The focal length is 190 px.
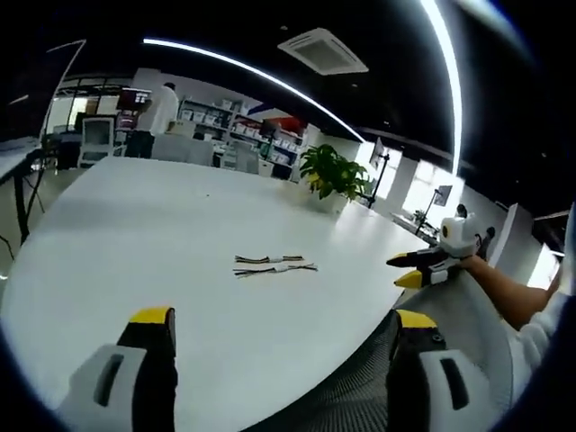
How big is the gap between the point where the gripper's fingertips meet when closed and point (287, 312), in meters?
0.15

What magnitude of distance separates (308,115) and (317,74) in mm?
2849

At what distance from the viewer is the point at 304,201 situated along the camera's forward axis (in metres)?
0.94

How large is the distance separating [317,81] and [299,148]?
3064 mm

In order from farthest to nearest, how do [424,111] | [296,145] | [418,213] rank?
1. [296,145]
2. [418,213]
3. [424,111]

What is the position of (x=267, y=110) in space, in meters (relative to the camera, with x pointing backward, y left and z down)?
(-5.359, 0.566, -3.676)

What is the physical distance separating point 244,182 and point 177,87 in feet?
16.31

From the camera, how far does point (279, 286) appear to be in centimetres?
30.9

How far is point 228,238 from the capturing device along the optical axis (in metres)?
0.40

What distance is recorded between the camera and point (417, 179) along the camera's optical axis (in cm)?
441.6

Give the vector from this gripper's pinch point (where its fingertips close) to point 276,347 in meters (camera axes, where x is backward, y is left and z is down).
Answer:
(-0.068, 0.008, 0.097)

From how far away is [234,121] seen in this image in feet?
16.18

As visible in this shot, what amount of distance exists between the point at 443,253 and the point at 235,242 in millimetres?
432

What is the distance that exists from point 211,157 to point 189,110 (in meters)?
4.32

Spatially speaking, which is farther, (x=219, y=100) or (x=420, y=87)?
(x=219, y=100)

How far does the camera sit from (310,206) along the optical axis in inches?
37.28

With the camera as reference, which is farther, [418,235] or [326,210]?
[418,235]

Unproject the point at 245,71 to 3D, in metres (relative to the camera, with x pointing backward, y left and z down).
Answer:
(-3.506, 0.986, -3.759)

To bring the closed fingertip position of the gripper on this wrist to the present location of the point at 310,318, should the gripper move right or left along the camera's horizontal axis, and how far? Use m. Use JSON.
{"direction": "right", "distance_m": 0.041}

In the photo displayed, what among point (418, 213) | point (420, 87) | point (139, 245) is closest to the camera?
point (139, 245)

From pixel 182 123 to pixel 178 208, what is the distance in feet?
9.07

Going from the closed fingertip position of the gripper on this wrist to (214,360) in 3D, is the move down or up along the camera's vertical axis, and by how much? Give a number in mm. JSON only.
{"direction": "down", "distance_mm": 90}

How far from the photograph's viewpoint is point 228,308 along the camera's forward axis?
226mm

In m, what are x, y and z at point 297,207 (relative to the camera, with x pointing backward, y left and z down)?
(-0.856, -0.055, -0.075)

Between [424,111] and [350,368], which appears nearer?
[350,368]

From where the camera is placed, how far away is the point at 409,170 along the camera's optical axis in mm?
4608

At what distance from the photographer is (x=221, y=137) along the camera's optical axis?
492.0 centimetres
